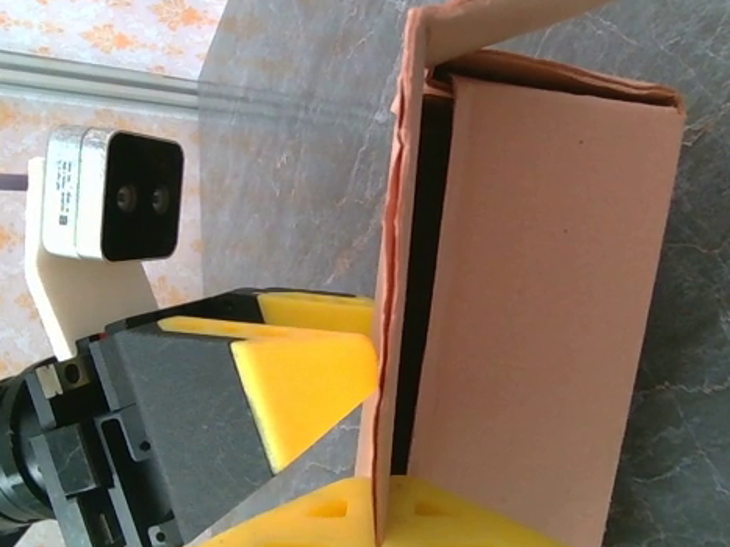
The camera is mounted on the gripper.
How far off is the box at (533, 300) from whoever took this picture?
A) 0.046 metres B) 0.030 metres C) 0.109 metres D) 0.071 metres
C

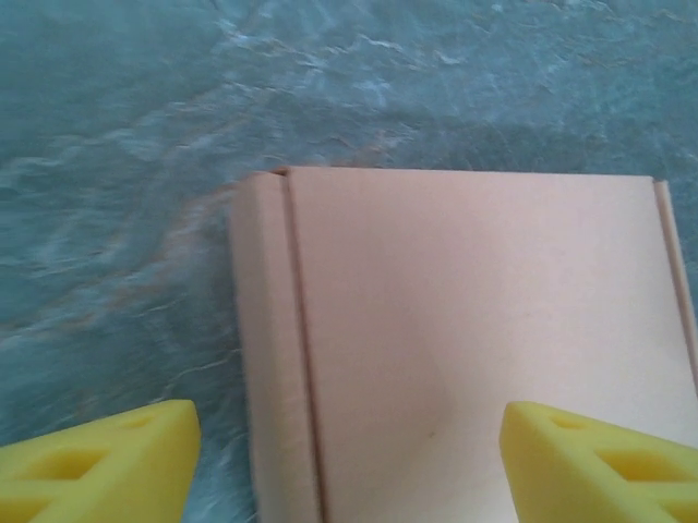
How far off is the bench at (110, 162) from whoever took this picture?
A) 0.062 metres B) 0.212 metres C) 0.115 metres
C

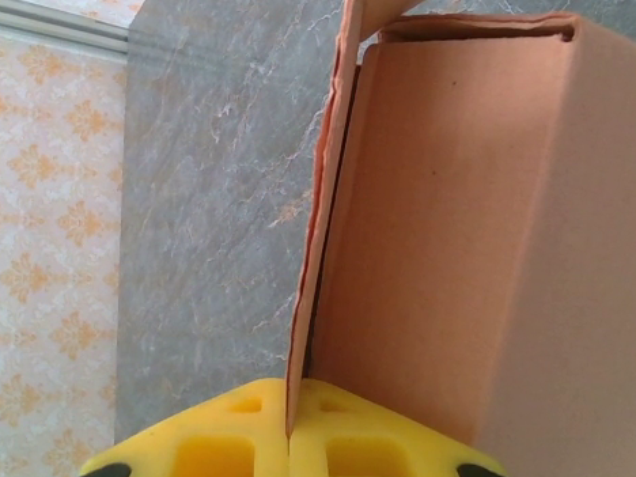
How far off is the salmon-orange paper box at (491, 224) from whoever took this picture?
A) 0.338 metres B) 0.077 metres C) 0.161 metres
B

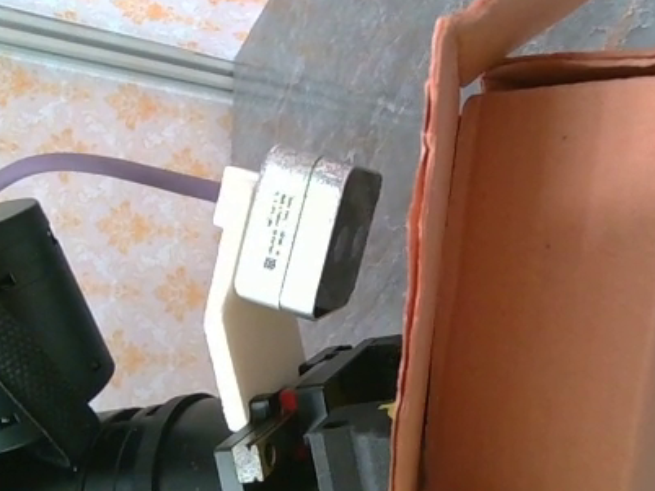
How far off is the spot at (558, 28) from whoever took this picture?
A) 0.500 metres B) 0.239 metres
B

